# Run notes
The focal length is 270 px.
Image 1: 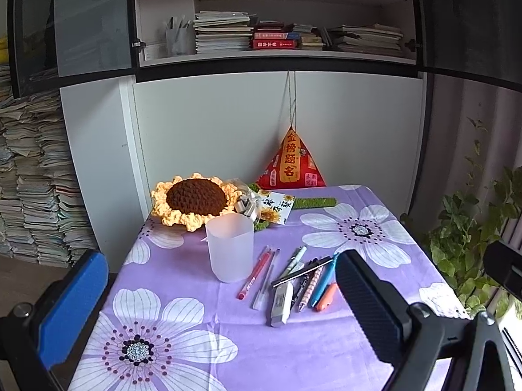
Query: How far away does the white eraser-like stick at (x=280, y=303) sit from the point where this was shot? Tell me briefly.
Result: About 35.6 centimeters from the camera.
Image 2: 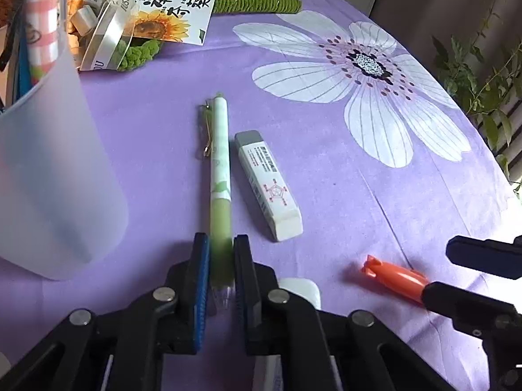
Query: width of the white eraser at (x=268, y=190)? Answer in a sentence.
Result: It measures about 1.7 centimeters.
